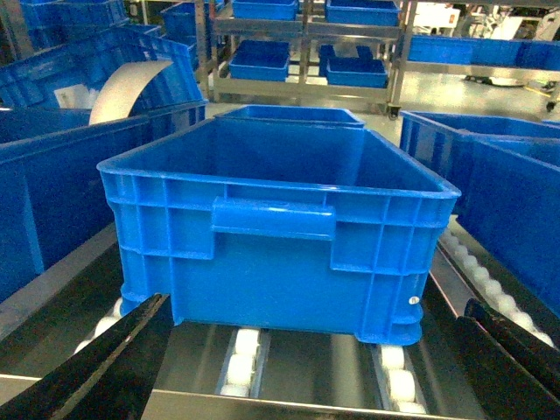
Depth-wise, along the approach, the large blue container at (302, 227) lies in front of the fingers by 6.9 in.
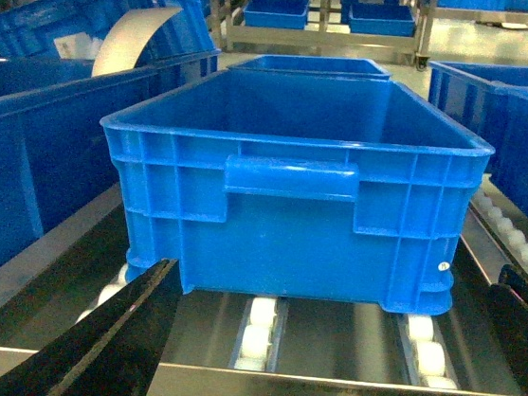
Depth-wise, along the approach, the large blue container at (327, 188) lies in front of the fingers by 6.9 in.
